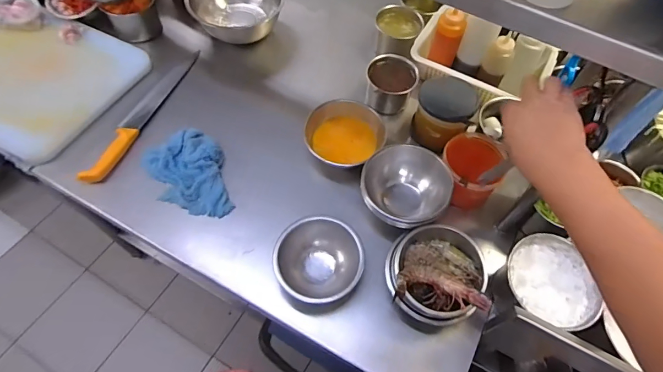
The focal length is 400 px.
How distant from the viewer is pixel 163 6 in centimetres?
110.7

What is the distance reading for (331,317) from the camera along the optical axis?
74.4 centimetres

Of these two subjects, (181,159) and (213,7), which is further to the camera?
(213,7)

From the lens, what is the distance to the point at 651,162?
0.813m

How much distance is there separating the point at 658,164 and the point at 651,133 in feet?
0.217

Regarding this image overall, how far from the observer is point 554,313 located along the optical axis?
651 millimetres

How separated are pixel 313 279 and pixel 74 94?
0.659m

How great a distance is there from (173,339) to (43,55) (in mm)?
966

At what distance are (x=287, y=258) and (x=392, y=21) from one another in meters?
0.656

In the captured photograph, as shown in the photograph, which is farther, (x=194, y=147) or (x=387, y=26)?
(x=387, y=26)

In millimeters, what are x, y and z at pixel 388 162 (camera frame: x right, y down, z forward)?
(109, -46, 751)

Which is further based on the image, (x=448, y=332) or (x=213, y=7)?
(x=213, y=7)

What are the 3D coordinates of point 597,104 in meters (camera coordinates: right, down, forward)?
(0.331, -0.101, 0.471)

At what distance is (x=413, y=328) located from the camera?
0.718m

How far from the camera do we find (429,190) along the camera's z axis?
778 mm

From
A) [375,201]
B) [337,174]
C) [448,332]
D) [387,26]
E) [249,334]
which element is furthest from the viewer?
[249,334]

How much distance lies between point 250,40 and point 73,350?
1186 mm

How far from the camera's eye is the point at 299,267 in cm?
75.8

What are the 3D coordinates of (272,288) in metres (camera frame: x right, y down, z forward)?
(-0.105, 0.187, 0.758)

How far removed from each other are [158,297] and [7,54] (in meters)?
0.896

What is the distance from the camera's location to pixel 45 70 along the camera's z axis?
93.1 centimetres

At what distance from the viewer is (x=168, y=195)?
809 millimetres

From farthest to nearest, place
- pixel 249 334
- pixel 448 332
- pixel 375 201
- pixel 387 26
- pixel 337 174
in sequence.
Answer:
pixel 249 334 → pixel 387 26 → pixel 337 174 → pixel 375 201 → pixel 448 332
